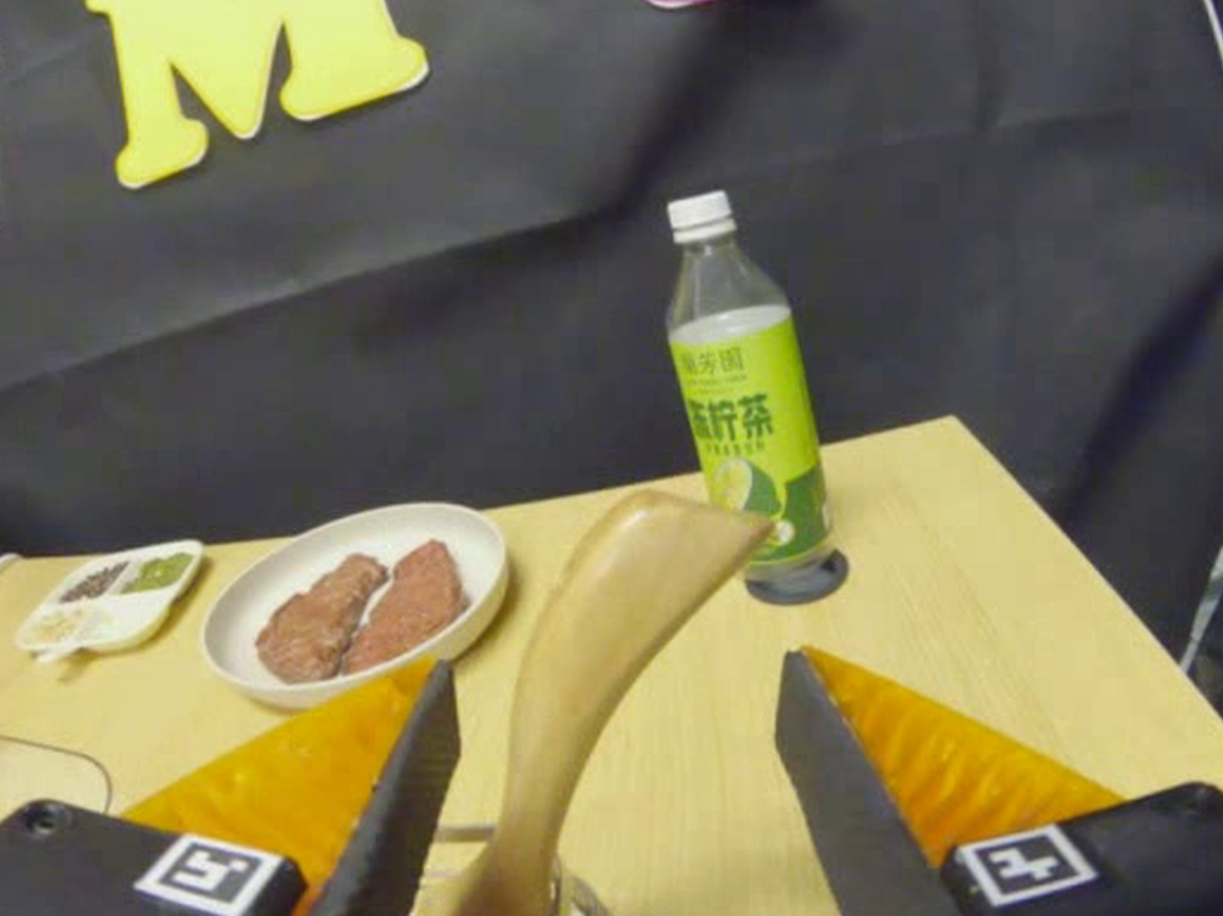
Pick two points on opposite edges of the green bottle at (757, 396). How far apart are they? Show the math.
Physical size ≈ 6.1 cm
Edges: (686, 412), (805, 386)
Size in the image = √((805 − 686)² + (412 − 386)²) = 122 px
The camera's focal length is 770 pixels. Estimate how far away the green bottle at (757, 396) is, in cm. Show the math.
Depth = focal length × physical size ÷ size in the image = 770 × 6.1 ÷ 122 = 38.5 cm
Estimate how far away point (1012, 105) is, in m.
0.592
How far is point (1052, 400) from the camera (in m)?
0.672
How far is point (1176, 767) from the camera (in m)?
0.187
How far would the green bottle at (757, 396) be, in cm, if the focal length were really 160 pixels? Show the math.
Depth = focal length × physical size ÷ size in the image = 160 × 6.1 ÷ 122 = 8.0 cm
